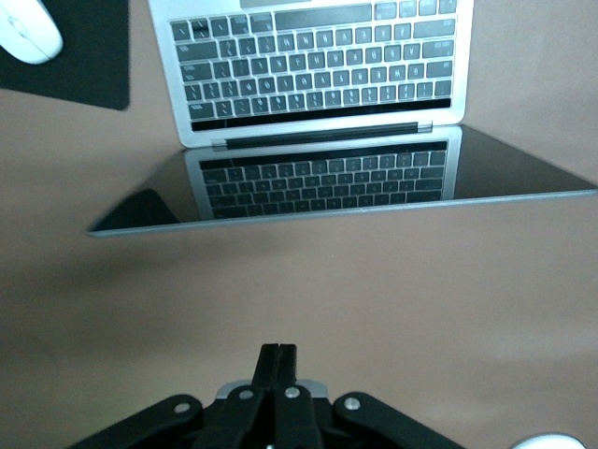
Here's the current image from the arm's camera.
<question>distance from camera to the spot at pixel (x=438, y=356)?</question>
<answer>51.7 centimetres</answer>
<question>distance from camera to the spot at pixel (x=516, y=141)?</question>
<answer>39.5 centimetres</answer>
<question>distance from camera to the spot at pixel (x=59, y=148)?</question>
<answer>39.2 centimetres</answer>
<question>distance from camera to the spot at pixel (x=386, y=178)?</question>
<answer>27.0 centimetres</answer>
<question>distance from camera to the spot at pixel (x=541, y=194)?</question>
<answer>21.2 centimetres</answer>
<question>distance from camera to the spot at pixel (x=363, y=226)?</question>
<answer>43.4 centimetres</answer>
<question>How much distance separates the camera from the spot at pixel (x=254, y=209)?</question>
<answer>24.5 centimetres</answer>
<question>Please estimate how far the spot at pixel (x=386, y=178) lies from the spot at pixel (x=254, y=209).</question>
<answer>10.1 centimetres</answer>
